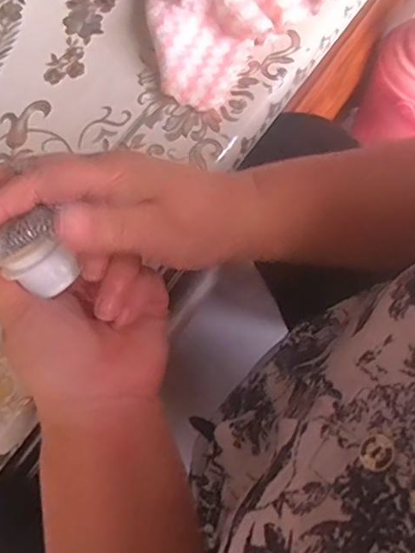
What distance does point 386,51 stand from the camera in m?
0.734

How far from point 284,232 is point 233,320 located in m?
0.663

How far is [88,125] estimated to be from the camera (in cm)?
43.9

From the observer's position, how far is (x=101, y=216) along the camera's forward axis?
24.1 cm

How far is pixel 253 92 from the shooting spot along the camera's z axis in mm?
442

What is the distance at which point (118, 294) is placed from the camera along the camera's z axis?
29.9 cm

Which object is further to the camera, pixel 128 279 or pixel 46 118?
pixel 46 118

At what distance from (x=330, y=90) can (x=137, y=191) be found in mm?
514

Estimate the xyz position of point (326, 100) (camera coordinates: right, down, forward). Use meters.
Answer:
(0.159, -0.237, 0.705)

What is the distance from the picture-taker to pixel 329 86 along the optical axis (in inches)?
27.33

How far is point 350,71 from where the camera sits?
0.701 m

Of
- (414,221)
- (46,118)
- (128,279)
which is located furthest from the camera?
(46,118)

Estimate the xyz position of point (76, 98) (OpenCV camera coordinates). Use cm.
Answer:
(-11.1, -15.1, 44.7)

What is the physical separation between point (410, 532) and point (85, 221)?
0.571 feet

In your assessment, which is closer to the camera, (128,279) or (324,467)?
(324,467)

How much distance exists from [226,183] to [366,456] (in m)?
0.147

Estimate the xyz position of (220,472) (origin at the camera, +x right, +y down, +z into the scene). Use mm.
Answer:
(9, 126, 367)

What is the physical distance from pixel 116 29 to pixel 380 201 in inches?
11.42

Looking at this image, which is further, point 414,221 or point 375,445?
point 414,221

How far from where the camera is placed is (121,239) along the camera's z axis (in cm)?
24.8

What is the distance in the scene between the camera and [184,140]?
0.429 metres

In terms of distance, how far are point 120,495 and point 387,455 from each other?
5.08 inches

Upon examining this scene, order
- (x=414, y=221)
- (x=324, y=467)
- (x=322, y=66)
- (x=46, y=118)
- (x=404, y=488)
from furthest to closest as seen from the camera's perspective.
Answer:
1. (x=322, y=66)
2. (x=46, y=118)
3. (x=414, y=221)
4. (x=324, y=467)
5. (x=404, y=488)
